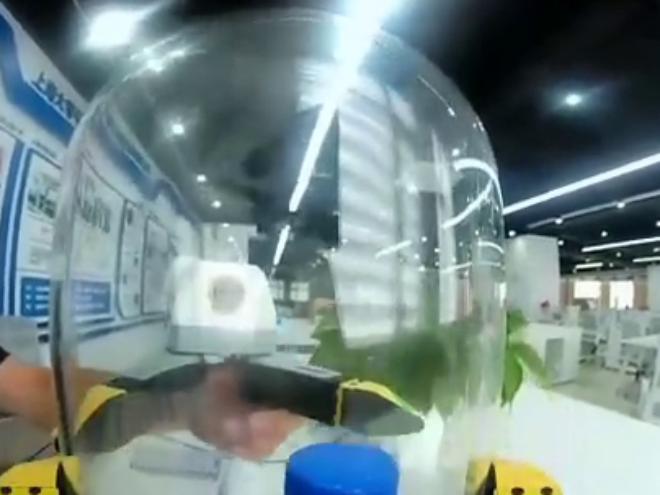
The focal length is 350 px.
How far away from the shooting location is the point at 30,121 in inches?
54.61

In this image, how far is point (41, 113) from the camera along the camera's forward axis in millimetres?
1489

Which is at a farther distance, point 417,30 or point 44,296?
point 417,30

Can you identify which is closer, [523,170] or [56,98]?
[56,98]

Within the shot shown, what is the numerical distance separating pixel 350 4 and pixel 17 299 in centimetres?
264.8

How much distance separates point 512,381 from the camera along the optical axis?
42.5 cm

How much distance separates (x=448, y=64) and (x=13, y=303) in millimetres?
3287

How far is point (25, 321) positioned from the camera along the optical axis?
1132 millimetres

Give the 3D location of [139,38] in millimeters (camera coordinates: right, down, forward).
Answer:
(-1314, -1642, 1956)

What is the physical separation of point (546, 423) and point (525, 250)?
4908mm

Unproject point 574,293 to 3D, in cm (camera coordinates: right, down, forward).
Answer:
(406.8, 56.4, 463.1)

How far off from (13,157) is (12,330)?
0.983 metres

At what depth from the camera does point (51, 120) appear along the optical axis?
161.5 cm

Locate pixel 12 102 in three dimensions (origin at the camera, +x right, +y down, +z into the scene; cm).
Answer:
(-168.3, -92.1, 118.1)

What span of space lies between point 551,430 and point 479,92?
2.656m

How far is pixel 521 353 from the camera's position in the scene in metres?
0.438

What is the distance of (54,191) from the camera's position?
1.753 metres

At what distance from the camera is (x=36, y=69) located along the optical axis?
1338 mm

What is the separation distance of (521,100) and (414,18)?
1.189m

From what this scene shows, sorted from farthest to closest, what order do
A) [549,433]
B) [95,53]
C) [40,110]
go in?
[95,53]
[40,110]
[549,433]

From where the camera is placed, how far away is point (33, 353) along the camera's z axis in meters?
1.118

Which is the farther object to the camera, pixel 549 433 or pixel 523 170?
pixel 523 170

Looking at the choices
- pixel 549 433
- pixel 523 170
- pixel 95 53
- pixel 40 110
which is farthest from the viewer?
pixel 523 170
